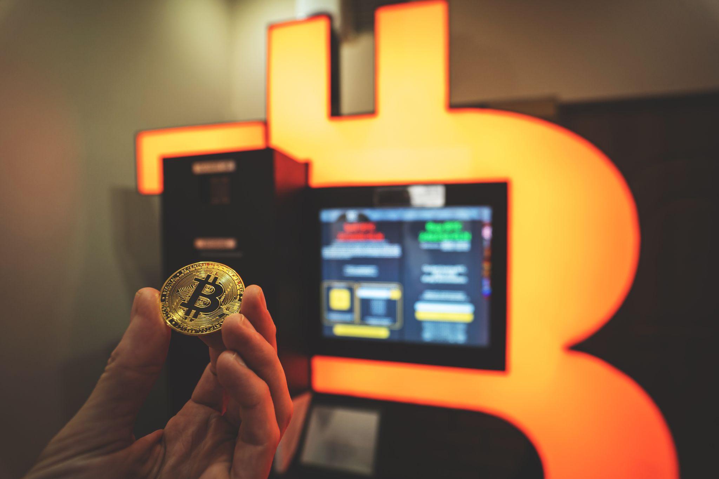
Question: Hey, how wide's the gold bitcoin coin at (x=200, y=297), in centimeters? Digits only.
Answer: 4.0

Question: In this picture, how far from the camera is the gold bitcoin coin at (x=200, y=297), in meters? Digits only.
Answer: 0.177

